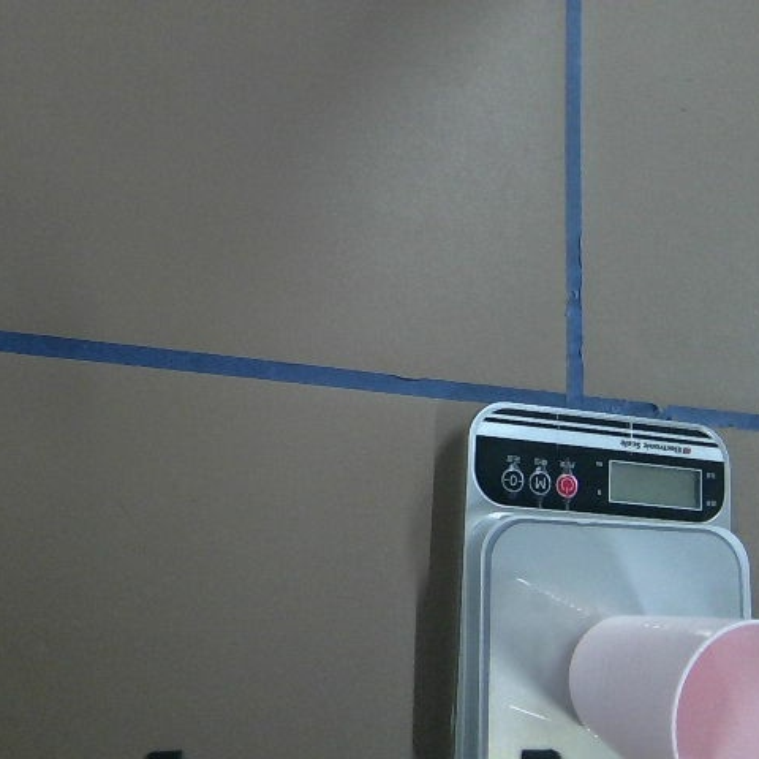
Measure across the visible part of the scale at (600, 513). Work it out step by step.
Actual size: about 14.7 cm
Opposite edges: (461, 579), (749, 594)
Size in the image = sqrt((749 - 461)^2 + (594 - 579)^2) = 288 px
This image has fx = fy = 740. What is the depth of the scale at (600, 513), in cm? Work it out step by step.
Distance = focal length * actual size / size in the image = 740 * 14.7 / 288 = 37.8 cm
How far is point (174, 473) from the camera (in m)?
0.354
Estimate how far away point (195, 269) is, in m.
0.370
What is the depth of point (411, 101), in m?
0.407
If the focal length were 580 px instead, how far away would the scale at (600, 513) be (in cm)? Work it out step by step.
Distance = focal length * actual size / size in the image = 580 * 14.7 / 288 = 29.6 cm
